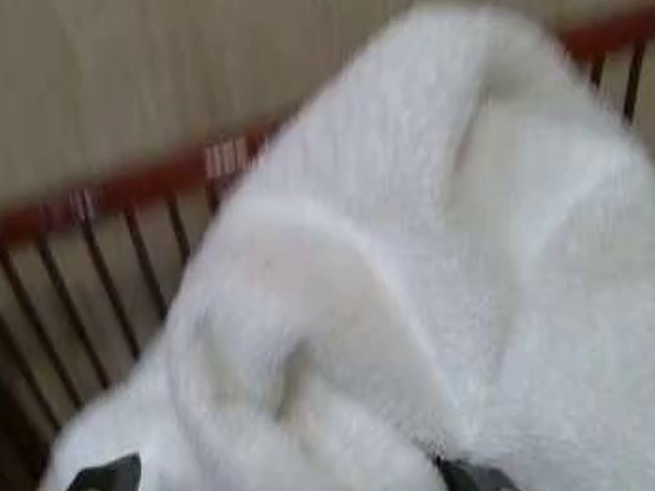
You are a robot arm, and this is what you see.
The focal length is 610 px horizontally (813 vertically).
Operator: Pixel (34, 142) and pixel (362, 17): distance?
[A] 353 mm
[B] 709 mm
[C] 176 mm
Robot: [C]
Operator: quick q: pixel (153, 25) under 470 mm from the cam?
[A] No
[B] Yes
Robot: [B]
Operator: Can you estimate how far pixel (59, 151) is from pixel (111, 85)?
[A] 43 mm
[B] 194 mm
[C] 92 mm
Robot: [A]
